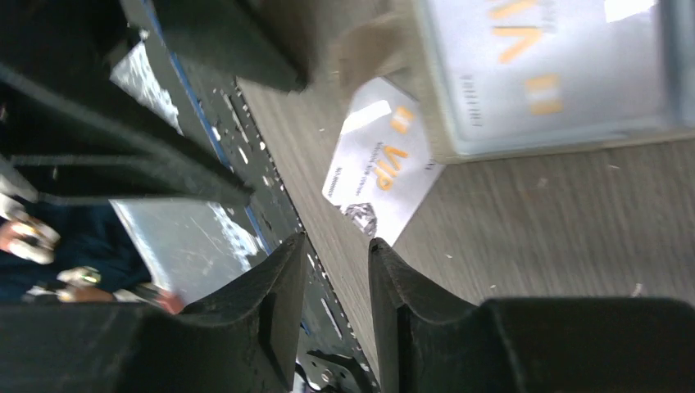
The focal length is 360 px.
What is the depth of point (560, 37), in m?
0.10
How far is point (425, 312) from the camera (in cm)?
7.0
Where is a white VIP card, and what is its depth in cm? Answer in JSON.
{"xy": [384, 171], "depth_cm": 17.5}
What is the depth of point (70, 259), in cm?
85.2
